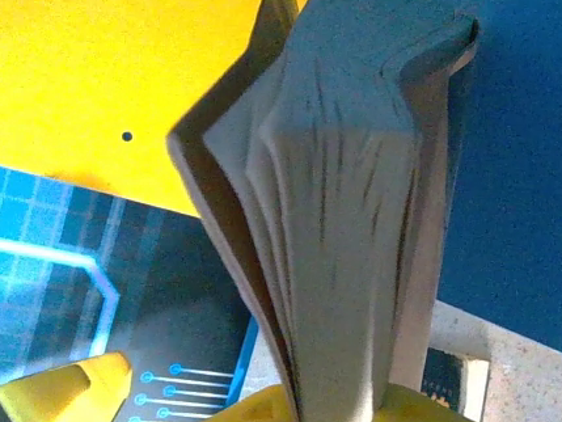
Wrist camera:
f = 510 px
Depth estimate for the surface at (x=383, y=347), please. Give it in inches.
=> Seen from the camera, the surface at (x=383, y=347) lies at a depth of 2.9 in.
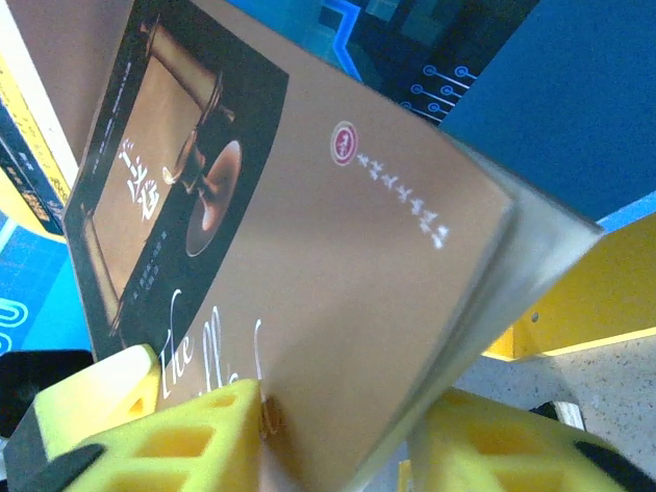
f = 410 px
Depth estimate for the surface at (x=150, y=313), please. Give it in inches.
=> Seen from the camera, the surface at (x=150, y=313) lies at a depth of 5.3 in.
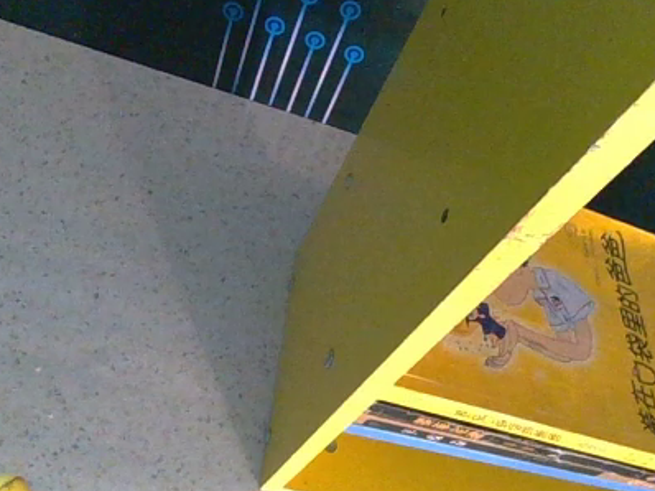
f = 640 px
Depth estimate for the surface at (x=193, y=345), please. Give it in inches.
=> Seen from the camera, the surface at (x=193, y=345) lies at a depth of 18.4 in.
